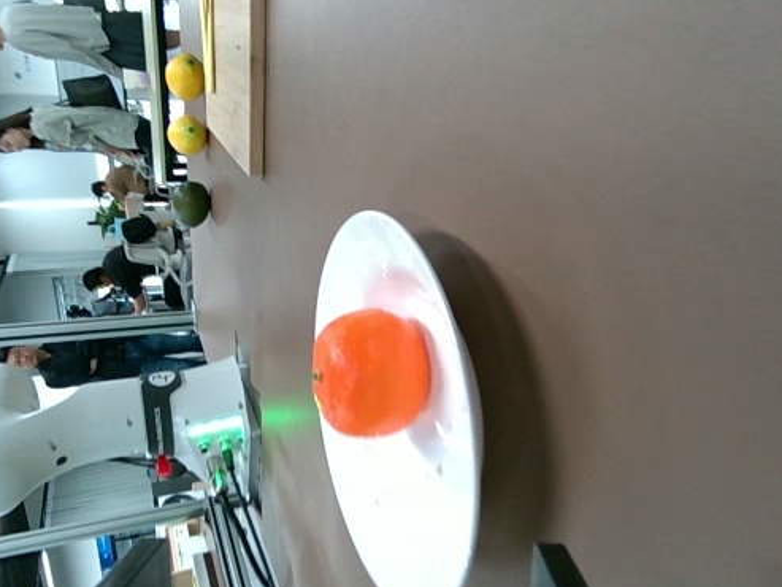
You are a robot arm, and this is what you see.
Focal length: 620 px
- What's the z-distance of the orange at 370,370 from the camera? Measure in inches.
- Approx. 12.5 inches.
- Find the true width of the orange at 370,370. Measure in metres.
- Approx. 0.064 metres.
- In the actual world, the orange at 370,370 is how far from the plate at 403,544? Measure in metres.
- Approx. 0.107 metres.
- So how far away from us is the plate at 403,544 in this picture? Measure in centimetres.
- Approx. 34.7 centimetres.
